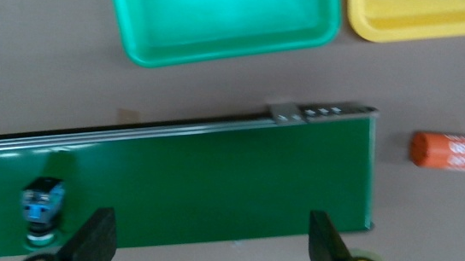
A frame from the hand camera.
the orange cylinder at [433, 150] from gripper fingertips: 36 cm
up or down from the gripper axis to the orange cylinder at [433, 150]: down
